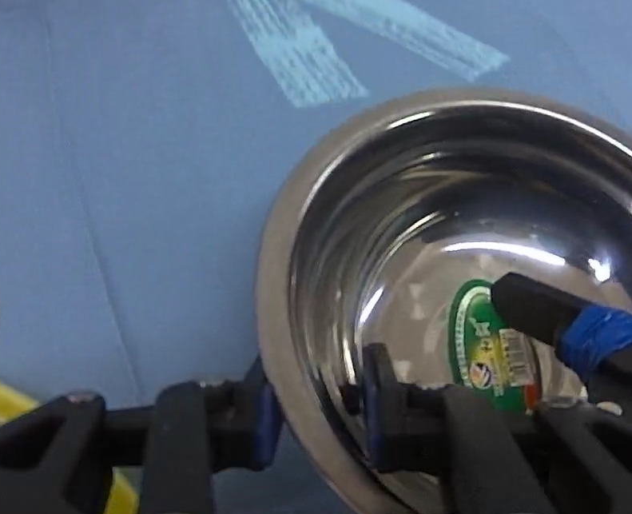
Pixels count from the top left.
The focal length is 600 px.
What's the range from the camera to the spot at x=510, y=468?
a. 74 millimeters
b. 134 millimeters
a
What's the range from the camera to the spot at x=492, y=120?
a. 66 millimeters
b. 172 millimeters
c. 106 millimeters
b
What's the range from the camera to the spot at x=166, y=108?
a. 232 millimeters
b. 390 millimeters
a
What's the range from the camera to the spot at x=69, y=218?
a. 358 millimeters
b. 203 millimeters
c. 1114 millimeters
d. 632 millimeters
b
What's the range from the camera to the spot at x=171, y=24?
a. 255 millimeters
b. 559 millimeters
a
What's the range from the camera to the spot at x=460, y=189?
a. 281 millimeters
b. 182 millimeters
b
